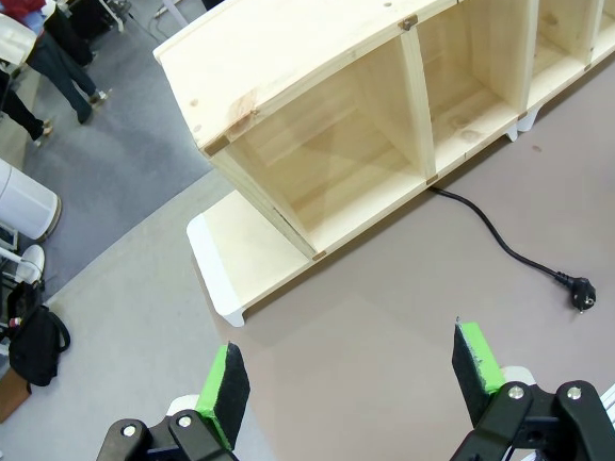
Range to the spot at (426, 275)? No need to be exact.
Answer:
About 55 cm.
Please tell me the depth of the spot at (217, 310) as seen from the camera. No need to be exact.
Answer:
About 55 cm.
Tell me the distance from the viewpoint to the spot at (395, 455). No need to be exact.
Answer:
About 44 cm.
